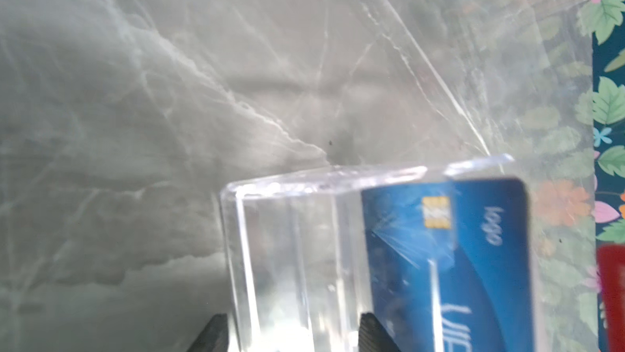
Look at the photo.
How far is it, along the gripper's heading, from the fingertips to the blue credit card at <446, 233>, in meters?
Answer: 0.014
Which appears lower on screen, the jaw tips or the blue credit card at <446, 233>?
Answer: The jaw tips.
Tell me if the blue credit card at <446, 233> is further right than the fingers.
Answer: Yes.
